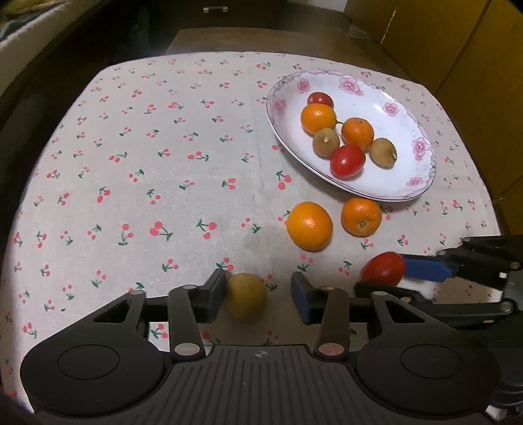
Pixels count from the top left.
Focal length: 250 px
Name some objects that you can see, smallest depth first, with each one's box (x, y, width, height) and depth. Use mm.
- yellow-green round fruit: [226, 273, 41, 49]; 144 mm
- orange tangerine: [287, 202, 46, 49]; 167 mm
- orange tangerine: [341, 197, 41, 40]; 178 mm
- yellow-green round fruit: [313, 128, 27, 30]; 202 mm
- yellow-green round fruit: [369, 138, 28, 30]; 208 mm
- orange tangerine: [341, 117, 33, 33]; 209 mm
- orange tangerine: [300, 103, 37, 32]; 211 mm
- white floral bowl: [267, 70, 169, 132]; 214 mm

